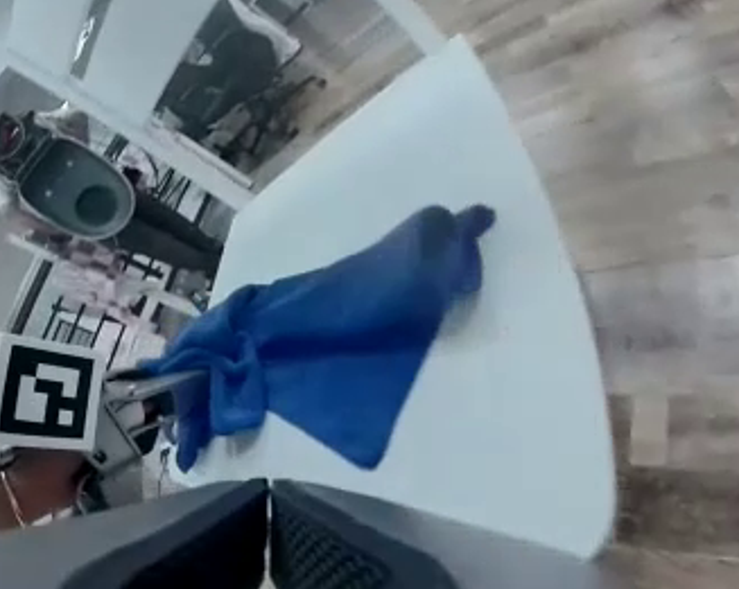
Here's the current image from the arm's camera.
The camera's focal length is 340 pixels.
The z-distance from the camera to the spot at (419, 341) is 19 centimetres.
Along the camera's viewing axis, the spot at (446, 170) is 24 centimetres out.
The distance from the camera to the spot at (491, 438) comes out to 15 centimetres.
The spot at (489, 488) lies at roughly 14 centimetres from the camera.
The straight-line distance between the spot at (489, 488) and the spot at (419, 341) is 8 centimetres.
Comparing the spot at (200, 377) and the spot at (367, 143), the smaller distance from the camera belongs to the spot at (200, 377).
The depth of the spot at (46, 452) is 14 centimetres.
